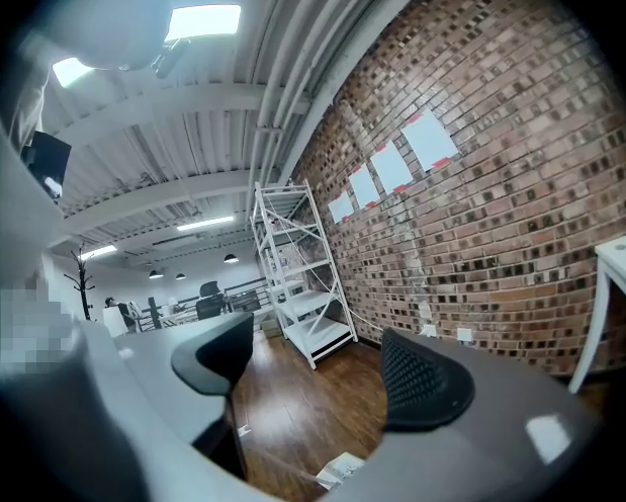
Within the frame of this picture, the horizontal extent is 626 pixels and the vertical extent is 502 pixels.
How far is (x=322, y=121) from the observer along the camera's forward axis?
122.4 cm

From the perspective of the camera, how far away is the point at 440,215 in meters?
0.67

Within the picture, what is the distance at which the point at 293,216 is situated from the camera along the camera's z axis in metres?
2.39

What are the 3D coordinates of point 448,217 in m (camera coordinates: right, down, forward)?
(0.709, -0.169, 0.631)

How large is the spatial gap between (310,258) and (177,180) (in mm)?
2609

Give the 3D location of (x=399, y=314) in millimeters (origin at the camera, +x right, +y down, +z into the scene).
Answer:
(674, 498, 1055)

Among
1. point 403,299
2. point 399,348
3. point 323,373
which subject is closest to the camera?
point 399,348

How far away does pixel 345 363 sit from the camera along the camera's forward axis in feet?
4.29

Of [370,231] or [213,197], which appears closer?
[370,231]

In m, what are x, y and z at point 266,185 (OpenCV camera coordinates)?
(-0.838, -1.168, 2.536)

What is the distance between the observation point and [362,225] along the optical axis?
47.08 inches

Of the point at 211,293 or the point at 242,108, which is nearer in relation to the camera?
the point at 242,108

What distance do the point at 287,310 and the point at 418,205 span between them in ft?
5.18

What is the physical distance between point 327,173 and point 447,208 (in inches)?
43.74

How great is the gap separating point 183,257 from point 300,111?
214.38 inches

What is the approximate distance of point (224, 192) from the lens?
2.37m

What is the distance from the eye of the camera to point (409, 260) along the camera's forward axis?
90.9cm

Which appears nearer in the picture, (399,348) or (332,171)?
(399,348)

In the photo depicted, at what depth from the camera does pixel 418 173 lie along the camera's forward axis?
70.3 centimetres

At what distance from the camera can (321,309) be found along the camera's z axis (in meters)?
2.35

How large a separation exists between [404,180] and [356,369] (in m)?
1.57

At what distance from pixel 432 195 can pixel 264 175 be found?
2330mm

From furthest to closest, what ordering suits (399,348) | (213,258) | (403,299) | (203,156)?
1. (213,258)
2. (203,156)
3. (403,299)
4. (399,348)
